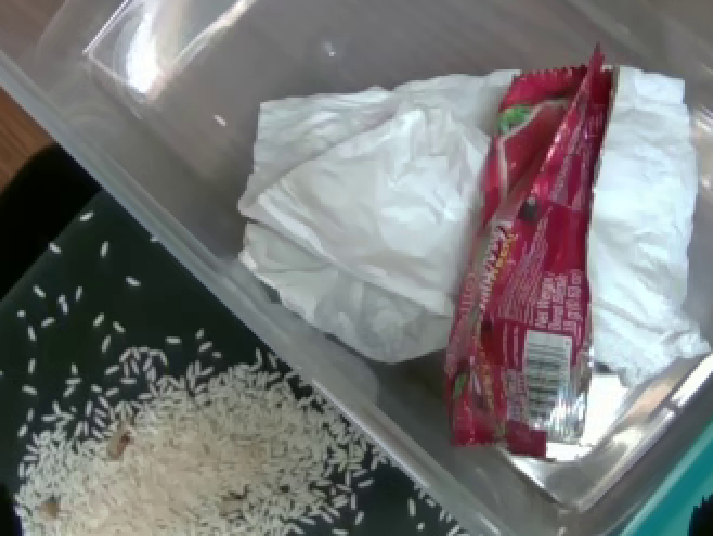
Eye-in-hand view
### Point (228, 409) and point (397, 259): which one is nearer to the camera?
Point (397, 259)

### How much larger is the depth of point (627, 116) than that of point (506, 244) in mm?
Around 39 millimetres

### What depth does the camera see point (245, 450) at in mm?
Around 297 millimetres

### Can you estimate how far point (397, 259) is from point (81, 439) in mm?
Around 169 millimetres

